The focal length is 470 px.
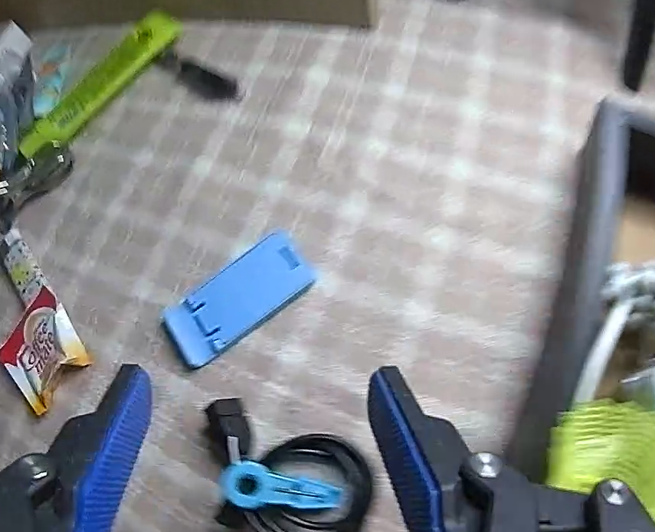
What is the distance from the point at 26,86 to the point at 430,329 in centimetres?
34.9

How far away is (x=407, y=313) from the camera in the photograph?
21.9 centimetres

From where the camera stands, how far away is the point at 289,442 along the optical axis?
20.0 centimetres

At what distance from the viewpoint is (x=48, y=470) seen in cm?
6.5

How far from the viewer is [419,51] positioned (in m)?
0.271

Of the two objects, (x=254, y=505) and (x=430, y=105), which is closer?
(x=254, y=505)

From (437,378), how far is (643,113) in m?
0.160

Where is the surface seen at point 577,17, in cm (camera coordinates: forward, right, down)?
(25.9, 17.8, -16.5)

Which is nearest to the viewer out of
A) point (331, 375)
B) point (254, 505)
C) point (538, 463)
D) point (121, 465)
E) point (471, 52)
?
point (121, 465)

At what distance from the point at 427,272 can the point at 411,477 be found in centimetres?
14.9

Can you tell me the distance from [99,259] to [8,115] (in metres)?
0.159

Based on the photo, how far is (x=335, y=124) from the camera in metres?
0.264

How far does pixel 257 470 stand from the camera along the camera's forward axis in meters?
0.177

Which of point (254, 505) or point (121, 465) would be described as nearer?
point (121, 465)

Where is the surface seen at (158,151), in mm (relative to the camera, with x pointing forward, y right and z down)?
(284, -108, -74)

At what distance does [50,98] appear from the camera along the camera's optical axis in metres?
0.313

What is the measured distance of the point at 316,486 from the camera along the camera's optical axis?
0.605ft

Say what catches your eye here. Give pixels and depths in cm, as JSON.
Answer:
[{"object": "light-blue clip", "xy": [303, 496], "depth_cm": 18.1}, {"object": "dark grey container", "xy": [579, 278], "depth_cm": 17.0}, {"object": "blue phone stand", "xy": [238, 301], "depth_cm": 23.2}]
